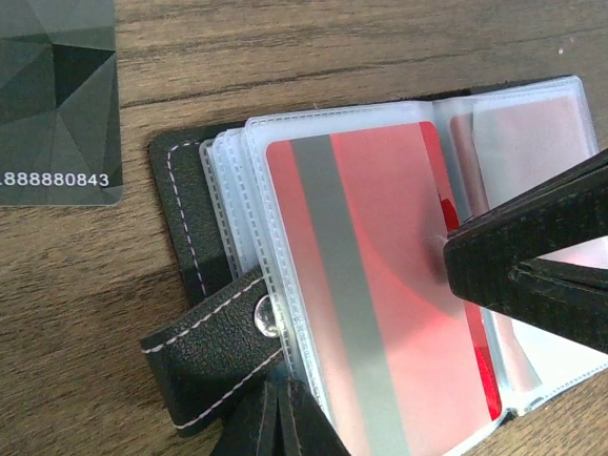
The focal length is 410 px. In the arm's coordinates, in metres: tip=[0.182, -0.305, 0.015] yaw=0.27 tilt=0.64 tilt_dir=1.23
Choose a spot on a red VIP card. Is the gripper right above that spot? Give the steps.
Red VIP card: pixel (361, 205)
Spot straight below the gripper: (265, 397)
Gap right in the picture ~ 0.020 m
Gap up in the picture ~ 0.047 m
Picture right, in the arm's axes = (cos(yaw), sin(yaw)) = (cos(0.27), sin(0.27)) = (0.964, 0.267)
Picture up, in the arm's axes = (-sin(yaw), cos(yaw)) = (-0.267, 0.964)
Move = gap right * picture right + gap up * picture up = 0.020 * (0.964, 0.267) + 0.047 * (-0.267, 0.964) = (0.007, 0.051) m
Goal = tip + move = (0.182, -0.305) + (0.007, 0.051) = (0.189, -0.254) m
Length of the move = sqrt(0.007**2 + 0.051**2) = 0.051 m
Lined up (within 0.02 m)? 0.051 >= 0.02, so no
